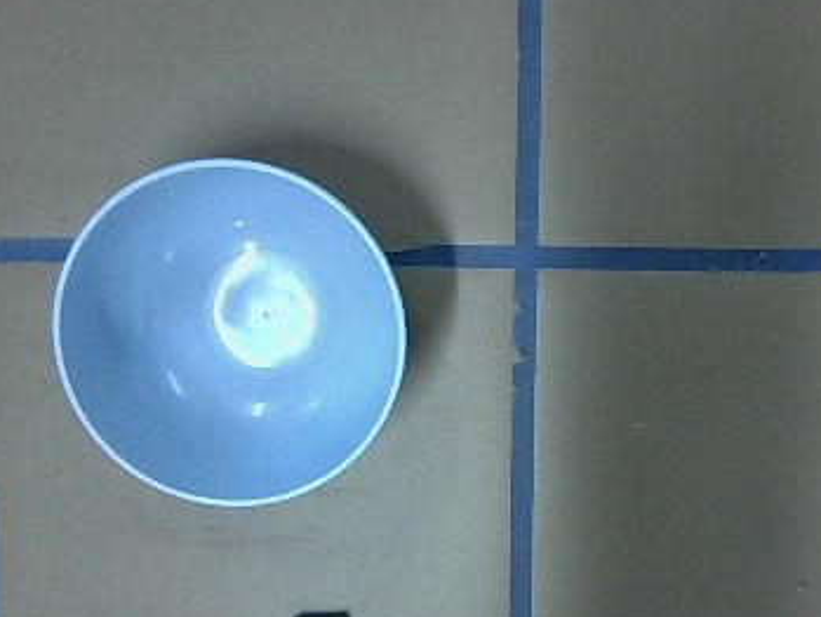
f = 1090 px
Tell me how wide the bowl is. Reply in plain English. For the bowl, the width is 13.4 centimeters.
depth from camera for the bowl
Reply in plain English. The depth of the bowl is 47.0 centimeters.
